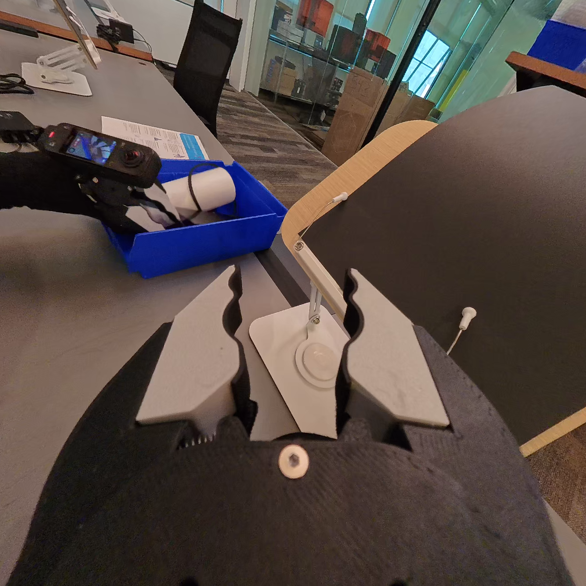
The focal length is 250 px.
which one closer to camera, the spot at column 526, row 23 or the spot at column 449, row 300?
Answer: The spot at column 449, row 300 is closer.
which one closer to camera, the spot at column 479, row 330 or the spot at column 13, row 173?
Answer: The spot at column 479, row 330 is closer.
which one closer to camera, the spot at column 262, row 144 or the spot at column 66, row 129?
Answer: The spot at column 66, row 129 is closer.
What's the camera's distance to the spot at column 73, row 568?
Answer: It's 3.7 cm away.
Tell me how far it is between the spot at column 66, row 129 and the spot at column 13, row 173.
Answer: 8.5 cm or so.
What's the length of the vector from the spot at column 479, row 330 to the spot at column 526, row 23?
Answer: Around 544.6 cm.
